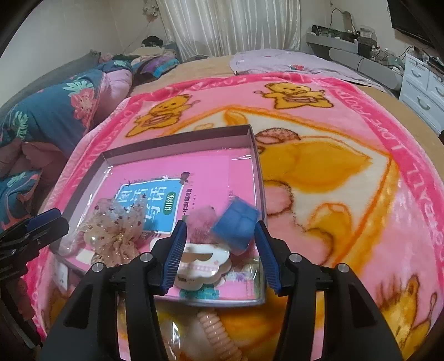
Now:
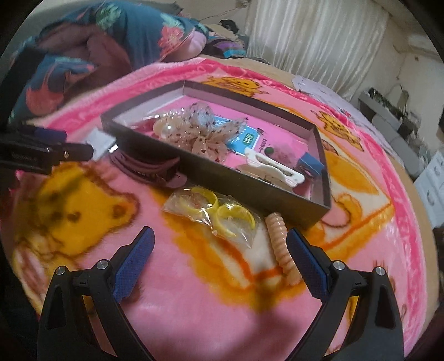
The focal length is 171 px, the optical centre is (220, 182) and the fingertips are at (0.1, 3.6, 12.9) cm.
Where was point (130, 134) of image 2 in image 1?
[68, 265]
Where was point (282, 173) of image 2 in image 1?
[198, 261]
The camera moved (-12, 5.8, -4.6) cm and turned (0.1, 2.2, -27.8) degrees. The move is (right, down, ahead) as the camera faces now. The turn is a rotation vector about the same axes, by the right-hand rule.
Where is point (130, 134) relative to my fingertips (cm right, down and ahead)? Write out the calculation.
Same point in image 1: (68, 265)
Lens distortion: too large to triangulate
Depth by eye ≈ 16.8 cm
Right of the camera ≈ -10.2 cm
Down from the camera ≈ -5.4 cm
Offset = (right, down, depth) - fingertips = (-10.2, -5.4, 16.8) - (0.1, 3.6, 12.9) = (-10.3, -9.0, 3.9) cm
Would closing now pinch that exact spot? no
